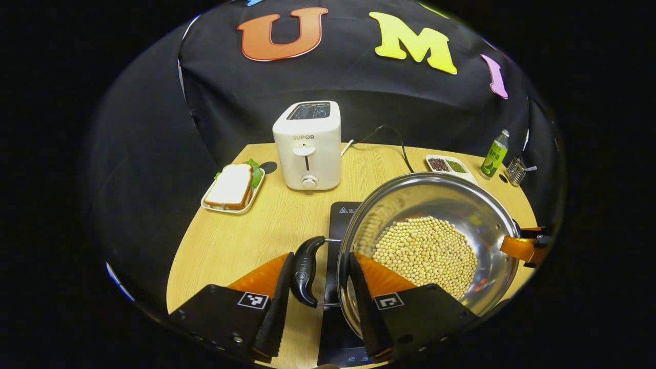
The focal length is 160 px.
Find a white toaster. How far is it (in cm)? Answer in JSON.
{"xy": [308, 124], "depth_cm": 24.1}
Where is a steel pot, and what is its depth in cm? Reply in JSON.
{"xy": [422, 193], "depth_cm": 20.1}
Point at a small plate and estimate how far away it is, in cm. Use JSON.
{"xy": [203, 205], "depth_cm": 27.8}
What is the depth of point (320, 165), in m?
0.284
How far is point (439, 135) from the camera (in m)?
0.515
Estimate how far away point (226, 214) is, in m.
0.286
